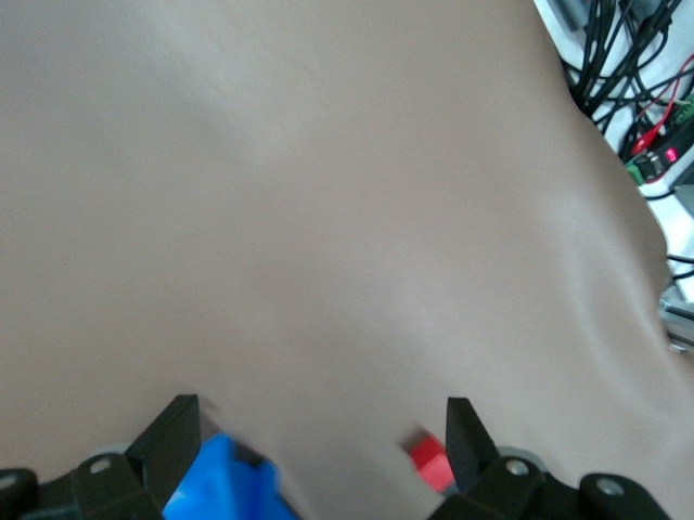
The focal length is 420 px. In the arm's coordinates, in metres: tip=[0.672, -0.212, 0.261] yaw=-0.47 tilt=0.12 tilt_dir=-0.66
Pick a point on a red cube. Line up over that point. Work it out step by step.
Red cube: at (431, 464)
Where the gripper would land: (311, 300)
Error right in the image ≈ 0.109 m
Error up in the image ≈ -0.158 m
Image right, in the arm's axes = (cos(yaw), sin(yaw)) = (cos(-0.47), sin(-0.47)) = (0.892, -0.453)
Image up, in the arm's axes = (-sin(yaw), cos(yaw)) = (0.453, 0.892)
Move = error right * image right + error up * image up = 0.109 * (0.892, -0.453) + (-0.158) * (0.453, 0.892) = (0.026, -0.190) m
Goal = tip + move = (0.672, -0.212) + (0.026, -0.190) = (0.698, -0.402) m
Length of the move = sqrt(0.026^2 + (-0.190)^2) = 0.192 m
Lined up before moving (within 0.02 m)? 0.192 >= 0.02, so no
